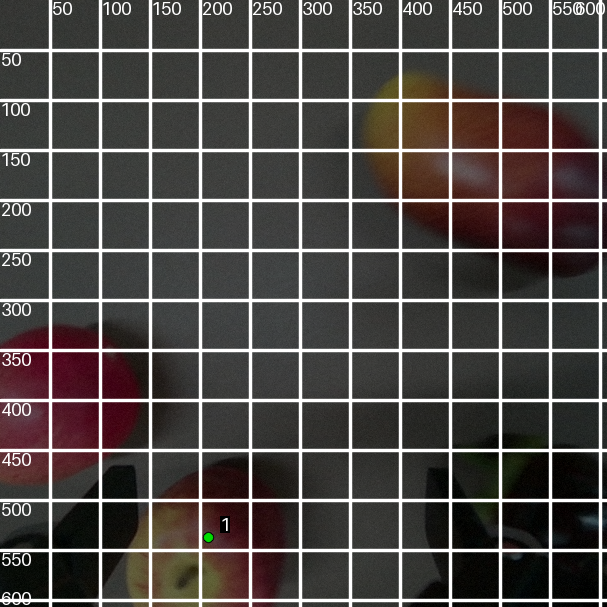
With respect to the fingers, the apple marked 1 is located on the left.
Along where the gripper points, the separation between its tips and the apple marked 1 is 4 cm.
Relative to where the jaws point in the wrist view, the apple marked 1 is 4 cm down.
